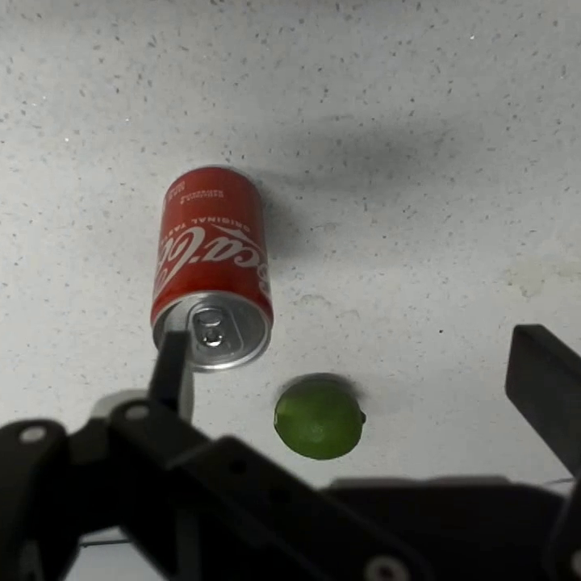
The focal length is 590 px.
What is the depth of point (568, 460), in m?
0.13
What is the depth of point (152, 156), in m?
0.32
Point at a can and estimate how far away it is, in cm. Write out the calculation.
Position in the image: (211, 235)
Opposite edges: (156, 268), (268, 268)
Apparent span = 268 - 156 = 112 px
True span ≈ 5.3 cm
Depth = focal length · true span / apparent span = 590 · 5.3 / 112 = 27.9 cm
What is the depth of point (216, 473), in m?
0.09
